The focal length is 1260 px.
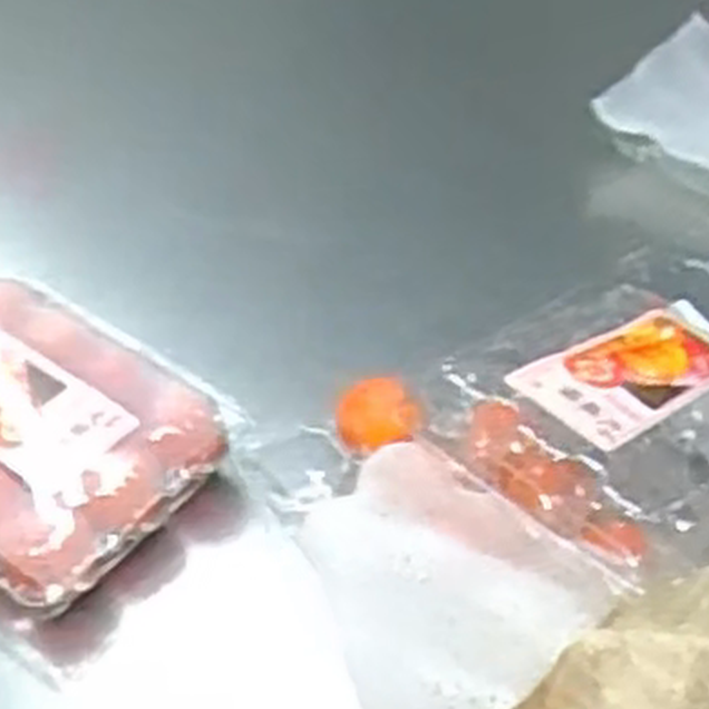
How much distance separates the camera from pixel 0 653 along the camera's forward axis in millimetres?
627

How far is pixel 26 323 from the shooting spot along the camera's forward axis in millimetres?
711

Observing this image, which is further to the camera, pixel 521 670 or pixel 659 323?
pixel 659 323

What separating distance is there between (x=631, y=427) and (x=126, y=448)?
25.5 cm

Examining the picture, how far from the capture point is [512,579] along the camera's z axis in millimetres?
538

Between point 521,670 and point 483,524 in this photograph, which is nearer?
point 521,670

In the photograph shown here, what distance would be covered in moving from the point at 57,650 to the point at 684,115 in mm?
542

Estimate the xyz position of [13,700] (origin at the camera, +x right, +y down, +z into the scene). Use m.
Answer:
(-0.163, 0.166, 0.606)

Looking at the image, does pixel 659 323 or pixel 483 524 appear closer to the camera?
pixel 483 524

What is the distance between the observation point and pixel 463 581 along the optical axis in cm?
54.3

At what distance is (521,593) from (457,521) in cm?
5.8

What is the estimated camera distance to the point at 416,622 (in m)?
0.526

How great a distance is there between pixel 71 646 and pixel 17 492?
0.081 metres

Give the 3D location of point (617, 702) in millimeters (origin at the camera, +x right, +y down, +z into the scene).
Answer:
(107, 142, 495)

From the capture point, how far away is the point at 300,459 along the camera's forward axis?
0.679 meters

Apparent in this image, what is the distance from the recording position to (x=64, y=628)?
2.072 feet

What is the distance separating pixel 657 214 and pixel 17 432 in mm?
439

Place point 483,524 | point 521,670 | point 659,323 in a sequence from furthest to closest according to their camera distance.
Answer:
point 659,323, point 483,524, point 521,670

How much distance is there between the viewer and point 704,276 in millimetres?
736

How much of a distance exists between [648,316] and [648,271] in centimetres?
10.5

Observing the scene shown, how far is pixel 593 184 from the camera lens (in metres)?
0.869

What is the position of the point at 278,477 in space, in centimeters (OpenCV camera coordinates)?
(-4.1, 6.7, 68.5)

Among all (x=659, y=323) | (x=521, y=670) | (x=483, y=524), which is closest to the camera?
(x=521, y=670)
